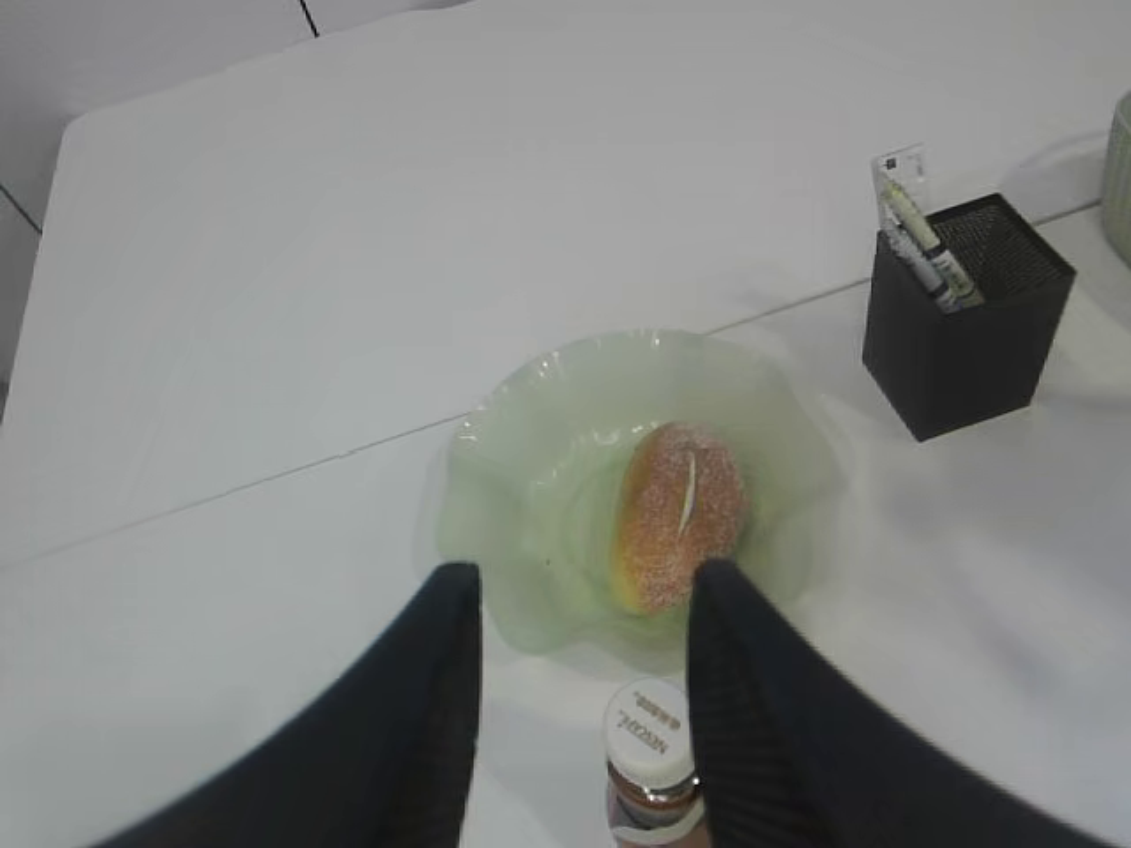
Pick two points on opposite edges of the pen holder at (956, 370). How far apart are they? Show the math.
Actual size ≈ 12.7 cm
Edges: (865, 348), (1073, 279)
Apparent size = √((1073 - 865)² + (348 - 279)²) = 219 px
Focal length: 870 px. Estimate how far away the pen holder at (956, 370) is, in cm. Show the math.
Depth = focal length × actual size / apparent size = 870 × 12.7 / 219 = 50.5 cm
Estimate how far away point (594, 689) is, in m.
0.457
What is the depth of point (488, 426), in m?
0.519
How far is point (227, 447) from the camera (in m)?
0.620
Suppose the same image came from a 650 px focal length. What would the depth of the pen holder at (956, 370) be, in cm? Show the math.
Depth = focal length × actual size / apparent size = 650 × 12.7 / 219 = 37.7 cm
